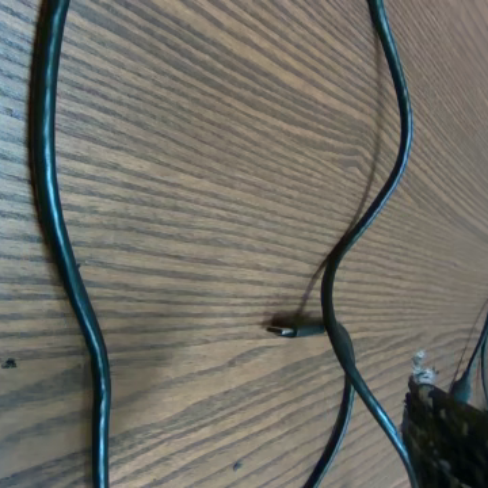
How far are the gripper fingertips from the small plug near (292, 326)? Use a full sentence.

Measured from the fingertips, the small plug near (292, 326) is 3.9 inches away.

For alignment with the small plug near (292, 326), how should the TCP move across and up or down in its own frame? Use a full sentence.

To center the small plug near (292, 326) on the tool axis, the gripper moves 1.6 inches right and 1.6 inches down.

